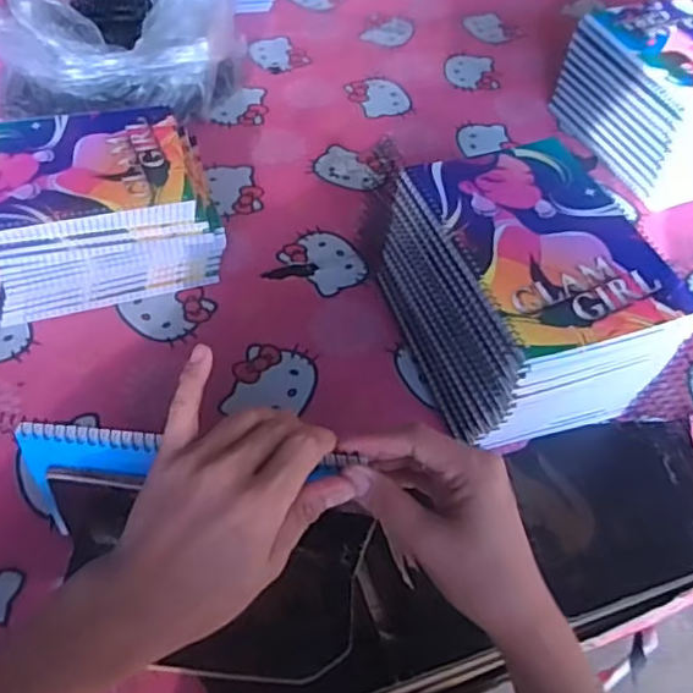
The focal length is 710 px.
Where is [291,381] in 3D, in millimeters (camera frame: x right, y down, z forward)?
(-50, 27, 617)

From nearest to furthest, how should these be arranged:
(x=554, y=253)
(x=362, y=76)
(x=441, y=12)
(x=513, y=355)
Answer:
1. (x=513, y=355)
2. (x=554, y=253)
3. (x=362, y=76)
4. (x=441, y=12)

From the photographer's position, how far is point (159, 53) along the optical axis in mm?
731

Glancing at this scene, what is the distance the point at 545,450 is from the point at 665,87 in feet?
1.331

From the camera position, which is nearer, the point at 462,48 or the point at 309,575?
the point at 309,575

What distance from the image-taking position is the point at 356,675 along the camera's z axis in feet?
1.627

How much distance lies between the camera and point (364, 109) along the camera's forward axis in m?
0.862

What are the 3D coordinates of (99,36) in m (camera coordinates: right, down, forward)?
(-0.261, -0.329, 0.697)

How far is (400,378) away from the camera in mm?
632

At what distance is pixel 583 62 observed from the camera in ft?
2.703

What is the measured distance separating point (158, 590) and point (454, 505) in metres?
0.157

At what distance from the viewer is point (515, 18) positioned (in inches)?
40.55

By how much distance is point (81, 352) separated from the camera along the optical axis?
60.7 centimetres

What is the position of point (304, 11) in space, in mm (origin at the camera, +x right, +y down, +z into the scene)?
(-62, -492, 982)

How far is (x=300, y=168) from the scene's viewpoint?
782 millimetres

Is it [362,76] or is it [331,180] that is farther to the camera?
[362,76]

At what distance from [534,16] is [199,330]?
2.462 ft

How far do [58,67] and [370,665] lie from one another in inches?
25.50

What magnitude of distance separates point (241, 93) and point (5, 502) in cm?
55.3

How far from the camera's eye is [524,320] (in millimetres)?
490

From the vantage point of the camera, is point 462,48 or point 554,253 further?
point 462,48

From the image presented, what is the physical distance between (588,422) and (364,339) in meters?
0.202

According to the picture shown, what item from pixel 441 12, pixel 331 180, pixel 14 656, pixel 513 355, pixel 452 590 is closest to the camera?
pixel 14 656
